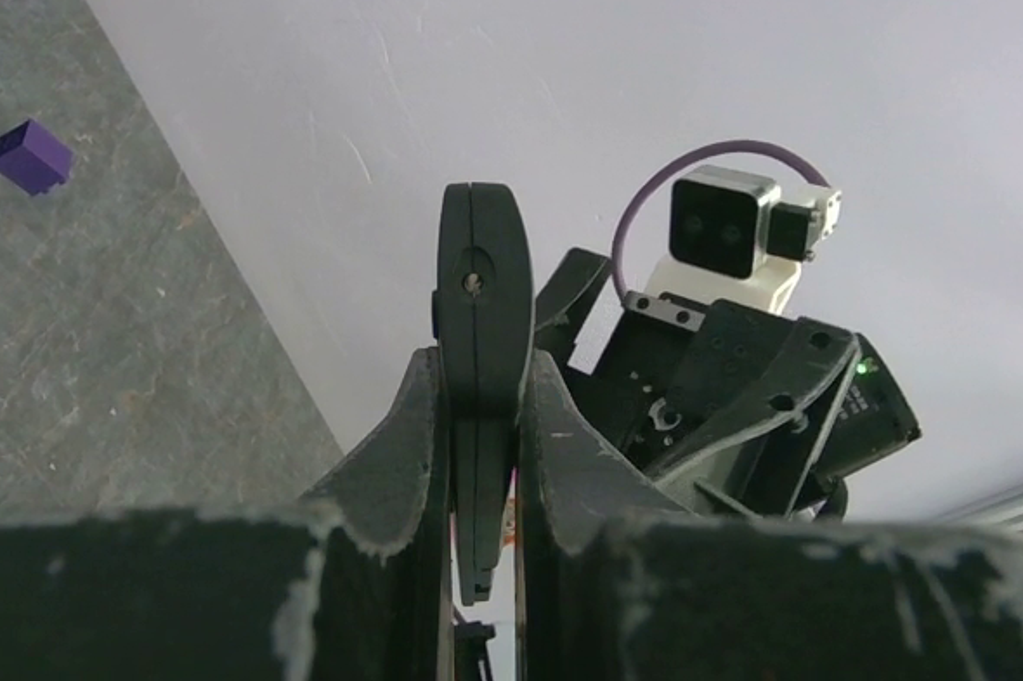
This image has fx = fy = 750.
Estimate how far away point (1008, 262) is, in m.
0.776
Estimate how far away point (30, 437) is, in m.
0.462
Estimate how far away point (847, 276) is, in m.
0.794
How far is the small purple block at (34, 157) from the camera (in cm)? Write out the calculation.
Real size ≈ 4.3 cm
Edge pixels: (15, 182), (52, 135)
Size in the image = √((52 − 15)² + (182 − 135)²) = 60 px
Depth = focal length × real size / size in the image = 750 × 4.3 / 60 = 53.8 cm
